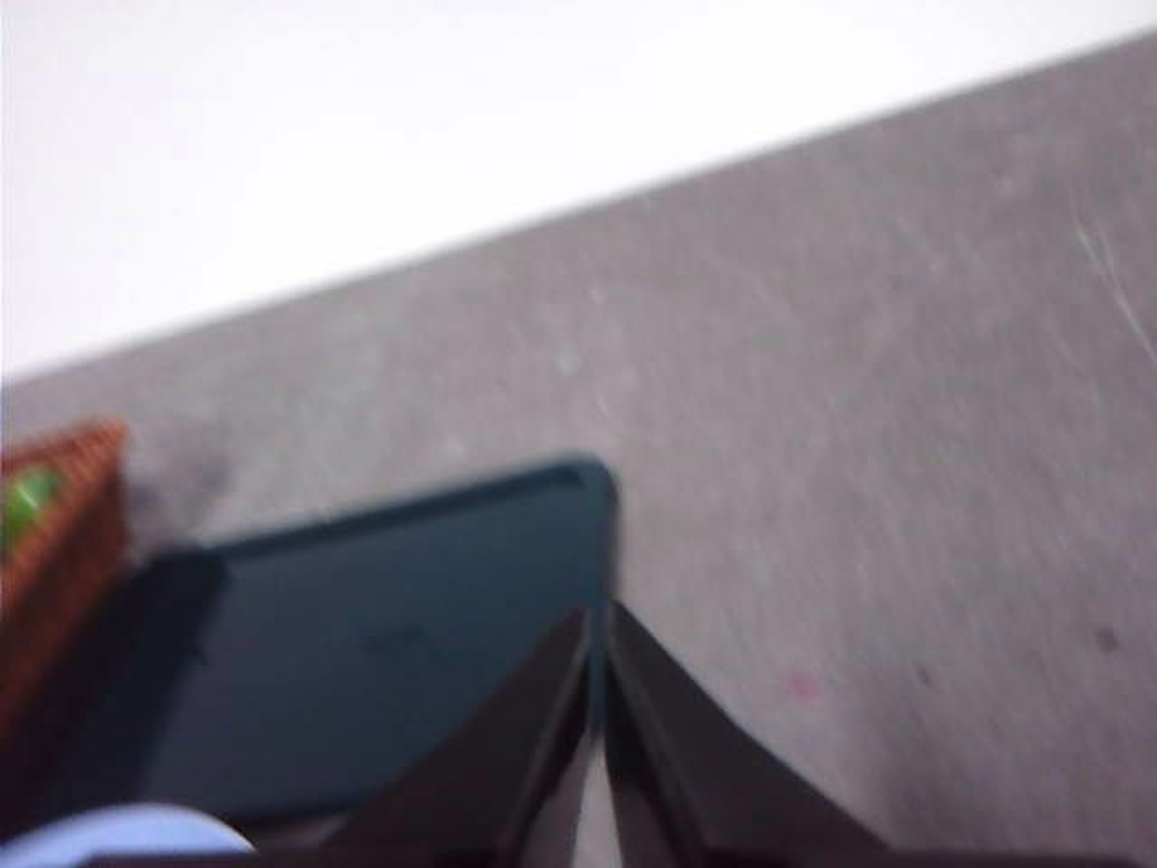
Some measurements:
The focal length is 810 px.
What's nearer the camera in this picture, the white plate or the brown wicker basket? white plate
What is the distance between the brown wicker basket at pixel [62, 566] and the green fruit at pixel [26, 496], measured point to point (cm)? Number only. 4.4
